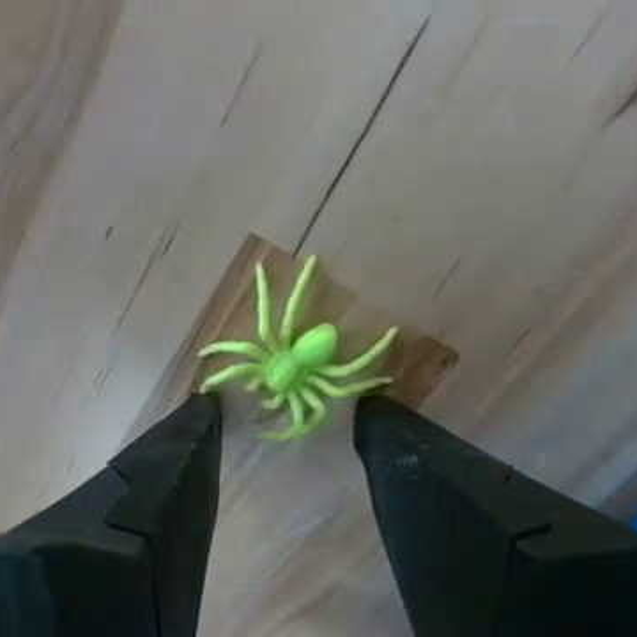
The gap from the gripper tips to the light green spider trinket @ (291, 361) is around 2.5 centimeters.
